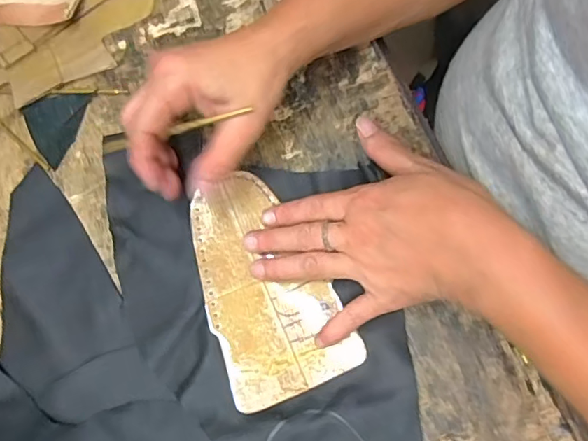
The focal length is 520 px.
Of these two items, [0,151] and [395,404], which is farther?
[0,151]

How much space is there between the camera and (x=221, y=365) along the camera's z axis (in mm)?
326

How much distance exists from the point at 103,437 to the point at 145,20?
0.297 m

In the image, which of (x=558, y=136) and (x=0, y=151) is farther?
(x=0, y=151)

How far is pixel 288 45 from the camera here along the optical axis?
30.9cm

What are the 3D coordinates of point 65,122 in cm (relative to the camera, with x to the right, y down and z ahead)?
(-16.8, -7.2, 38.3)

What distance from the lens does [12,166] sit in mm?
379

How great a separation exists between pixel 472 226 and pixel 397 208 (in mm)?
42

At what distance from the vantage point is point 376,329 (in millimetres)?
325

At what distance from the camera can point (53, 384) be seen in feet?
1.098

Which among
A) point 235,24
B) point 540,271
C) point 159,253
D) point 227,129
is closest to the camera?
point 540,271

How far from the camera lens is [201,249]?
0.346 m

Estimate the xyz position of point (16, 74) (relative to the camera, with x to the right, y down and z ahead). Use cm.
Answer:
(-20.9, -11.0, 39.3)

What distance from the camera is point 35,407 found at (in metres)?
0.331

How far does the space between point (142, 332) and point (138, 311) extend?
0.58 inches

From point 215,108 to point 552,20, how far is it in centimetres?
18.6

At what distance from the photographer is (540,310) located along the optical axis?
26.5cm

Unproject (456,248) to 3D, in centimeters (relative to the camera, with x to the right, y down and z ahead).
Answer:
(8.5, 1.5, 27.4)

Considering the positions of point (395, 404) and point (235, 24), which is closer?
point (395, 404)

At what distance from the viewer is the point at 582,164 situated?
258mm

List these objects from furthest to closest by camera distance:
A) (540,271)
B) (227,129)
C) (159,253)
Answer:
1. (159,253)
2. (227,129)
3. (540,271)

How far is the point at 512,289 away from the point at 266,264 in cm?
14.5

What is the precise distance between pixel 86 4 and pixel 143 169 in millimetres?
184
